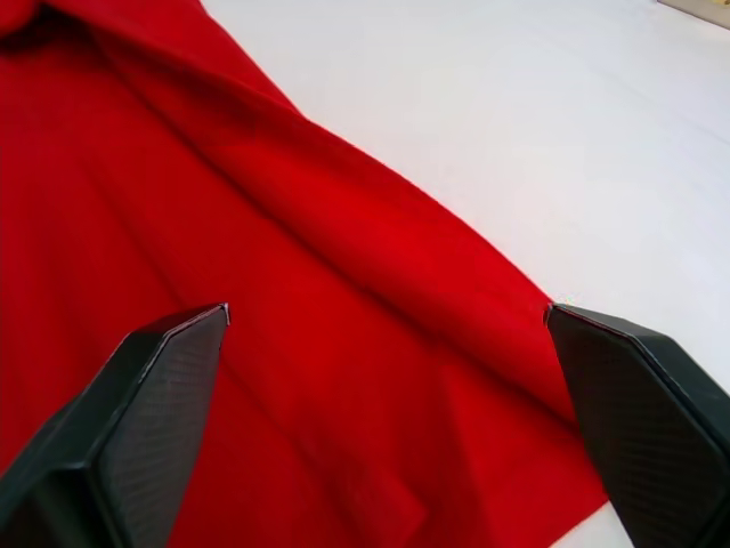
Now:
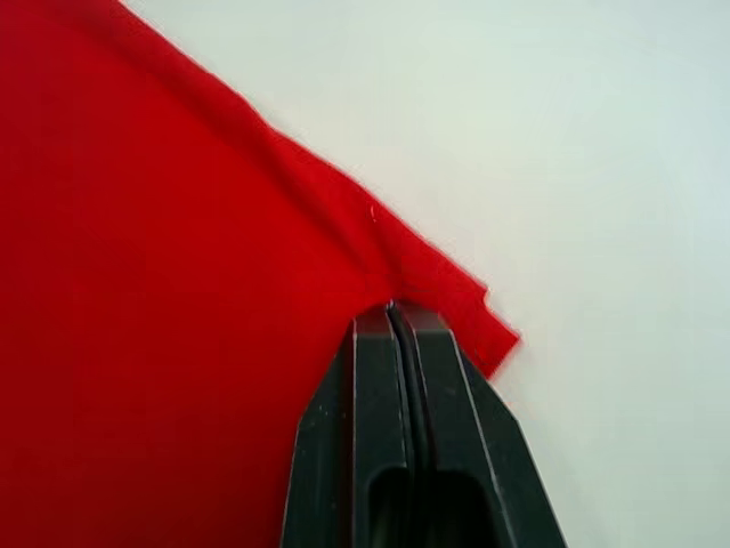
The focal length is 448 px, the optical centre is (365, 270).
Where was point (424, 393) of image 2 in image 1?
on the gripper
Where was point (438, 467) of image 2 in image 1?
on the gripper
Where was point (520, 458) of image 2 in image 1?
on the gripper
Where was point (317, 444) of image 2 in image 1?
on the gripper
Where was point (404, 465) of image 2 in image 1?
on the gripper
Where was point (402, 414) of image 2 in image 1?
on the gripper
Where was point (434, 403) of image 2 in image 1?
on the gripper
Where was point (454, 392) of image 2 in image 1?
on the gripper
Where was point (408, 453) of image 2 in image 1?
on the gripper
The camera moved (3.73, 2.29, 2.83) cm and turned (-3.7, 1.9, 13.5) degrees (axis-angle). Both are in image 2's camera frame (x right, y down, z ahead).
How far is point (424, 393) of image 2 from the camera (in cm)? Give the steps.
Match in image 1: it moves with the camera, so can't triangulate
Depth ≈ 6.3 cm
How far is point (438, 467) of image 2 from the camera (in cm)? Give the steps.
Match in image 1: it moves with the camera, so can't triangulate
Depth ≈ 5.5 cm
